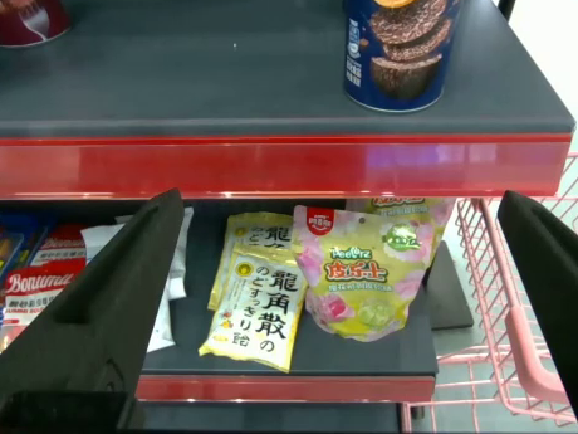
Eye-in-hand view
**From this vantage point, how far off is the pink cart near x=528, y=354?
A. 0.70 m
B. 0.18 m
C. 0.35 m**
C. 0.35 m

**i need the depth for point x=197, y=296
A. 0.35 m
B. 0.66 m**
B. 0.66 m

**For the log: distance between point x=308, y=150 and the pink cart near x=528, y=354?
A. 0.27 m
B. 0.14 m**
A. 0.27 m

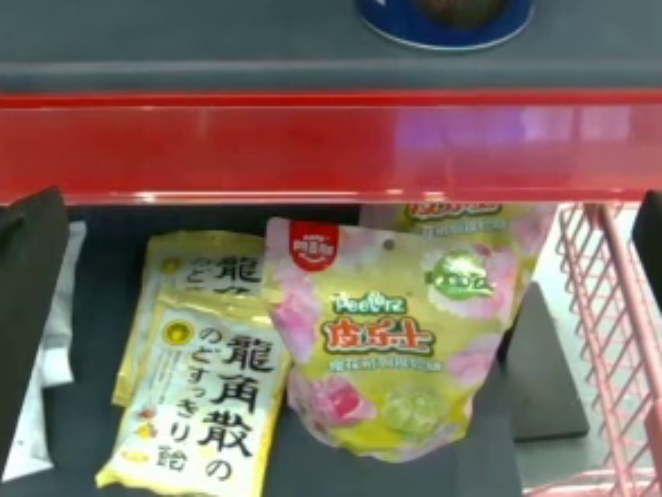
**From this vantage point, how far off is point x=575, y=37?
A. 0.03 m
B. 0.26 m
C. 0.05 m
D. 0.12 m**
B. 0.26 m

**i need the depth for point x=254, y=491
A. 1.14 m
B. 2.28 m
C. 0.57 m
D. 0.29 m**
C. 0.57 m

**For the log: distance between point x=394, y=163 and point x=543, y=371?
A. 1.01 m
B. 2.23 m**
A. 1.01 m

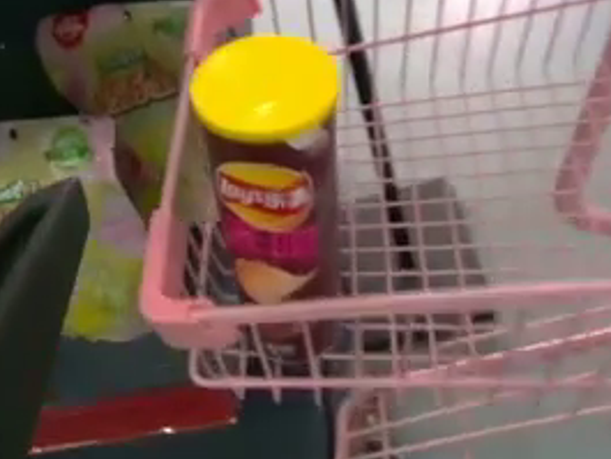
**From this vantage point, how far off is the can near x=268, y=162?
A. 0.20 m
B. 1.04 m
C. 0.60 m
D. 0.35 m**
D. 0.35 m

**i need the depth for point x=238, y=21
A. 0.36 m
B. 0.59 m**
B. 0.59 m

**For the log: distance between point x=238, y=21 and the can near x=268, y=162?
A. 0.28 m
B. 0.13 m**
A. 0.28 m

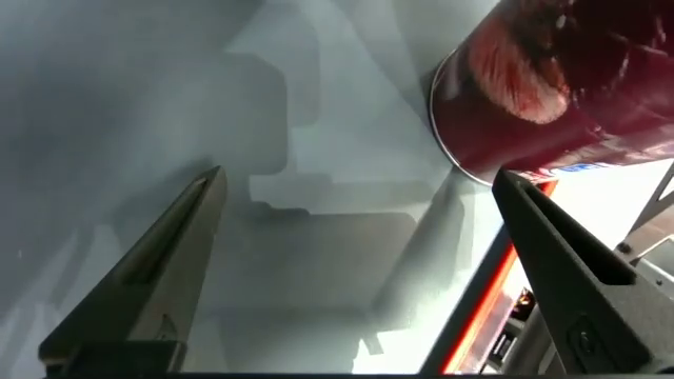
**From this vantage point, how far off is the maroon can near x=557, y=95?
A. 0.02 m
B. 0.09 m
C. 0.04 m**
B. 0.09 m

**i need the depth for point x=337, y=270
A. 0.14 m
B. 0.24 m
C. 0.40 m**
A. 0.14 m

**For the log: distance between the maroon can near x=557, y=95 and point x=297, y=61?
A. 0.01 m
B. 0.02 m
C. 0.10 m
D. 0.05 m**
C. 0.10 m

